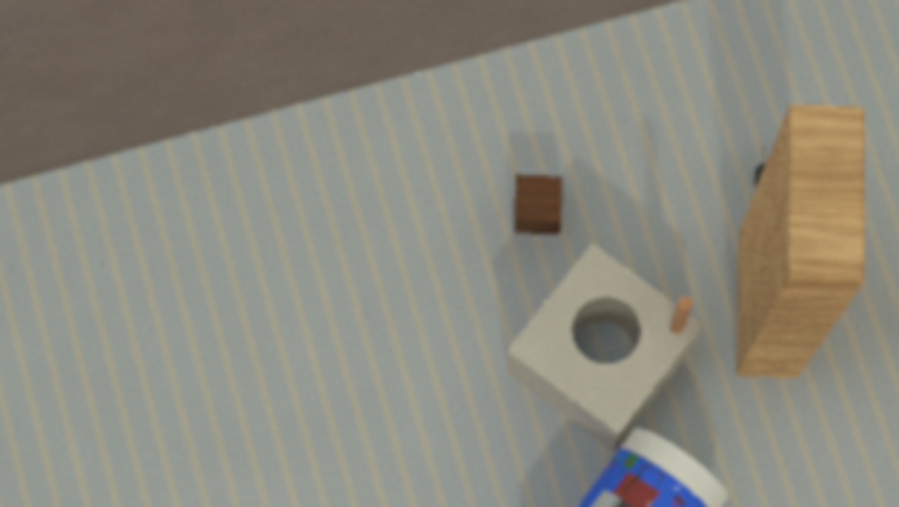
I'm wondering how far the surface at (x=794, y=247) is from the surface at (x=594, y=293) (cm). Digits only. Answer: 18.6
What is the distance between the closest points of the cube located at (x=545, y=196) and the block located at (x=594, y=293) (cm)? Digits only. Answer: 2.8
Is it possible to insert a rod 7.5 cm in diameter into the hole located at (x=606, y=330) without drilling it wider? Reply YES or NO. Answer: NO
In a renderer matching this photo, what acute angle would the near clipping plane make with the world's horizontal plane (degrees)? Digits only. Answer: 17
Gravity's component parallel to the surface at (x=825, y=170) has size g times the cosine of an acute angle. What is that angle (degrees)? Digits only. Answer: 90
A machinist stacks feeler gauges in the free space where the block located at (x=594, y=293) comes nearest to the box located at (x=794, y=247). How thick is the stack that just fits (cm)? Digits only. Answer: 2.7
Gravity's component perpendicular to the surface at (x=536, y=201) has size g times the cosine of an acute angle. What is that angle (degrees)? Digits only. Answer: 0
